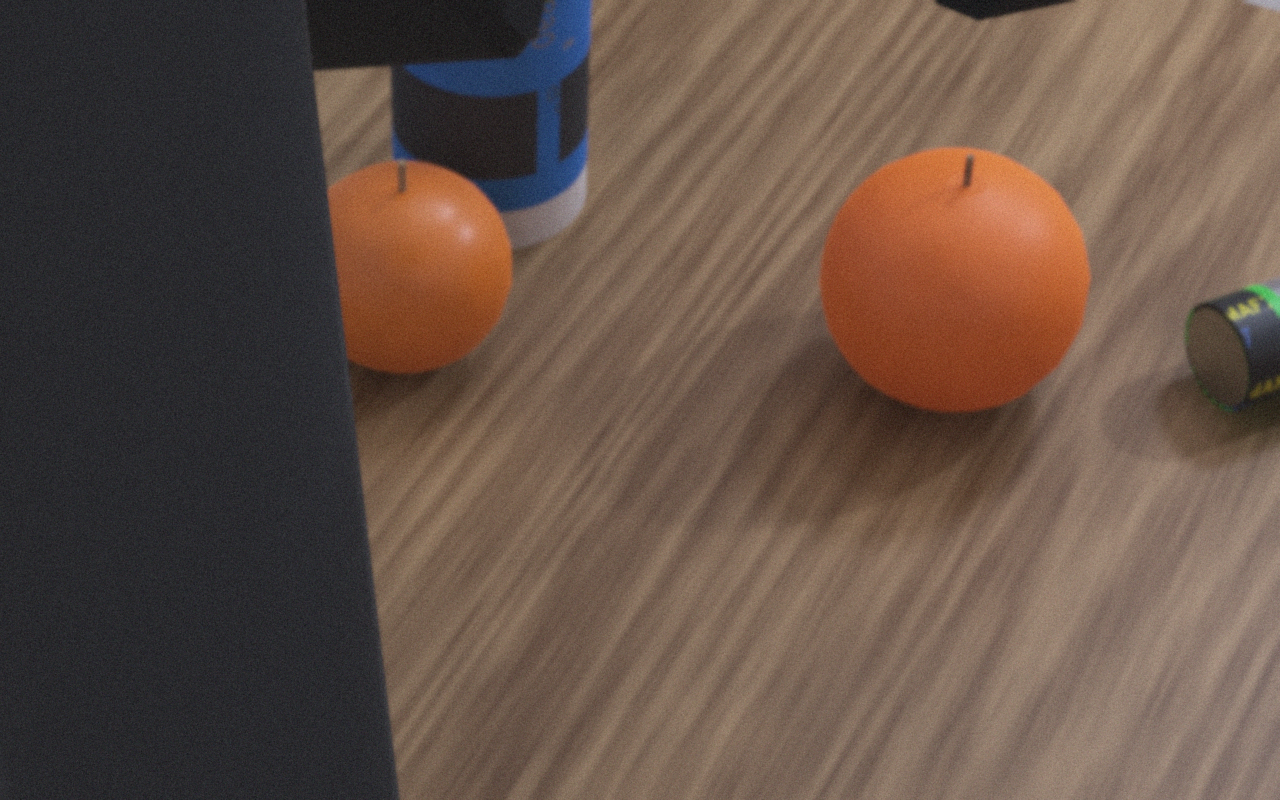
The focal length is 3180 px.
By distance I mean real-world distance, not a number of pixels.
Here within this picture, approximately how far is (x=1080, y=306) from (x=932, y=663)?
0.382ft

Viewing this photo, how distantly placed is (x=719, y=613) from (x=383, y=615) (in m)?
0.091

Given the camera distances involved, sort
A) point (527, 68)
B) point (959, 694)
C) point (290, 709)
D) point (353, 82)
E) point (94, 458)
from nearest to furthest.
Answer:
point (94, 458) → point (290, 709) → point (959, 694) → point (527, 68) → point (353, 82)

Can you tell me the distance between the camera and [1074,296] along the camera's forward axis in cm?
89.2

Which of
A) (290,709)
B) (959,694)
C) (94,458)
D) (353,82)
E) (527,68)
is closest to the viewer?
(94,458)

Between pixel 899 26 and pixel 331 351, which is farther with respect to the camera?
pixel 899 26

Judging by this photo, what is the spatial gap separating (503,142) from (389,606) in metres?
0.157

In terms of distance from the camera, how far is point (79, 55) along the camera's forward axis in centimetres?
42.6

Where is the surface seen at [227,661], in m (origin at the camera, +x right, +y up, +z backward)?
(-0.062, -0.039, -0.476)

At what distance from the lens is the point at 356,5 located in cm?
65.3

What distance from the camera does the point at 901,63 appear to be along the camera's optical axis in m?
1.045

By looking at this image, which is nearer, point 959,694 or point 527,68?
point 959,694

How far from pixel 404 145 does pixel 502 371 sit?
80 mm

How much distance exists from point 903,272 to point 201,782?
16.85 inches

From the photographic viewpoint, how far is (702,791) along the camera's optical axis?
817 mm

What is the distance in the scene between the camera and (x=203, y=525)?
46.5 cm

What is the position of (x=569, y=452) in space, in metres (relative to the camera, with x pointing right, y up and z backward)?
(-0.020, -0.015, -0.906)

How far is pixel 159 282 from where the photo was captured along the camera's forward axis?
445 millimetres

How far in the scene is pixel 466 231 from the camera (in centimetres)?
89.7

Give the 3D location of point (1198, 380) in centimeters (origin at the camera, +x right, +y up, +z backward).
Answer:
(16.4, 0.6, -93.4)

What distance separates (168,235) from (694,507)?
0.460 m

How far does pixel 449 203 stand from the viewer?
899 millimetres

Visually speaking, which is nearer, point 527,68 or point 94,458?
point 94,458
